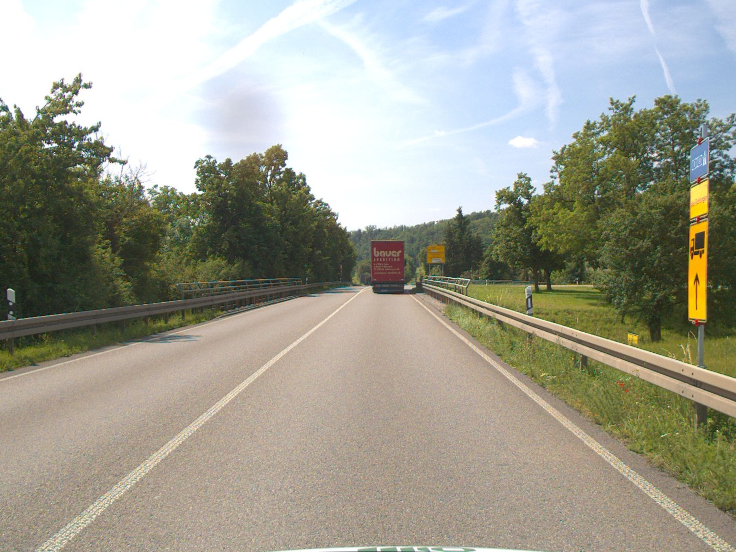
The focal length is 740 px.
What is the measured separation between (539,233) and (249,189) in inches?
1073

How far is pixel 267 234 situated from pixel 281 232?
8.26m

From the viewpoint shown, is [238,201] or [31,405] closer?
[31,405]

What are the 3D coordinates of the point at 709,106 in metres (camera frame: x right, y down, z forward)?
(29.12, -13.77, 63.01)

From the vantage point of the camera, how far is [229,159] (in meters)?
59.4

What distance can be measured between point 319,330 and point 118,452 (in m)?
14.3

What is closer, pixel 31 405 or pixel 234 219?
pixel 31 405

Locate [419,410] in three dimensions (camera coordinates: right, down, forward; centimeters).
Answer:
(58, 144, 838)

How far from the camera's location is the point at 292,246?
6644cm

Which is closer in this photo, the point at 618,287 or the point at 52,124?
the point at 52,124

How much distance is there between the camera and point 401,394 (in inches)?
376

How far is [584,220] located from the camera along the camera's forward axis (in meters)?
60.0

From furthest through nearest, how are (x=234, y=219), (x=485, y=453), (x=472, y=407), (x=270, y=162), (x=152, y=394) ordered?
1. (x=270, y=162)
2. (x=234, y=219)
3. (x=152, y=394)
4. (x=472, y=407)
5. (x=485, y=453)

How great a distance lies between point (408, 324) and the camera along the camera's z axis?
2318cm

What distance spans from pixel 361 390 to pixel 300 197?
6861 centimetres

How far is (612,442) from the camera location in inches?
272

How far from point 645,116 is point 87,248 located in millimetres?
49752

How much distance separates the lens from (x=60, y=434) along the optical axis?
724cm

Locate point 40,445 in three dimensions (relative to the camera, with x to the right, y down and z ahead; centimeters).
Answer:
(-296, 146, 675)

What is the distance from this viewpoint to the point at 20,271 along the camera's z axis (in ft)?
61.1

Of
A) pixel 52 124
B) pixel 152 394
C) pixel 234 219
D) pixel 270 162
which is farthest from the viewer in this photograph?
pixel 270 162

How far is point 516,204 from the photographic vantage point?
79341 millimetres

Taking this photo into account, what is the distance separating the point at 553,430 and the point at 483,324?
41.4 feet
